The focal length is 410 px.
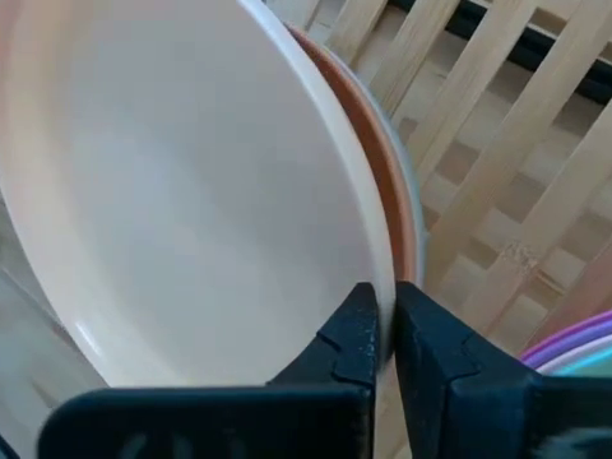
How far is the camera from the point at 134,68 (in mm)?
145

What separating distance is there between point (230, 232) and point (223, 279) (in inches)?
0.78

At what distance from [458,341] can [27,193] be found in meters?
0.19

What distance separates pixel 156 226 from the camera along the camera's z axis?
0.558 feet

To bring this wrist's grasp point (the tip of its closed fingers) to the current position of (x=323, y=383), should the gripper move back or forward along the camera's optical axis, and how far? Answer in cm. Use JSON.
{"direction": "back", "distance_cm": 4.9}

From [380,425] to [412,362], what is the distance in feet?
0.40

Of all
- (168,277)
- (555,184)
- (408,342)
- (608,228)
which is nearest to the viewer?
(408,342)

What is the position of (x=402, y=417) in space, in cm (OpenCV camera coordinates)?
(4.3, 8.3, 17.8)

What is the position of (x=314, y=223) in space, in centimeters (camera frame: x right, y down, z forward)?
(0.3, -0.2, 11.8)

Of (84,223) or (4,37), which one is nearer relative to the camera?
(4,37)

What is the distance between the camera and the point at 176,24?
0.408 feet

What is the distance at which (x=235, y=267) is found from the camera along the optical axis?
15.4cm

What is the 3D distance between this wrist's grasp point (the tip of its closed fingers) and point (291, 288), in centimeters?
3.9

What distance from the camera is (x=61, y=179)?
18.5cm

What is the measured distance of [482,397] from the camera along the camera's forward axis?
0.05 m

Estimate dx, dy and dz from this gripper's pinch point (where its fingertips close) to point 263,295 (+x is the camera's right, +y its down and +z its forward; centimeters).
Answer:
(-3.6, 0.4, 4.0)

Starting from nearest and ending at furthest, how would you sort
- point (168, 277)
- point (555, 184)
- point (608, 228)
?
point (555, 184) → point (168, 277) → point (608, 228)

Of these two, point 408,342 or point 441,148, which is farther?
point 441,148

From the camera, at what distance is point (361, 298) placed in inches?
3.58

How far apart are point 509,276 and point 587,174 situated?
0.05 m

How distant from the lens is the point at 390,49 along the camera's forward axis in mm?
165

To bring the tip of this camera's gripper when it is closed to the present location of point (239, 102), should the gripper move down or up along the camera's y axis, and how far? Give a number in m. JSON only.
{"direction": "up", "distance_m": 0.056}

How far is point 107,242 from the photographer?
0.19m

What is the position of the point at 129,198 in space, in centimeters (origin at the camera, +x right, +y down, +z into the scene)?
(-7.0, -1.2, 17.3)

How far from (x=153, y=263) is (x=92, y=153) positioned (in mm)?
50

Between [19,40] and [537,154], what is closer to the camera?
[19,40]

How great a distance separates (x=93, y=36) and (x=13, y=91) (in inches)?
1.87
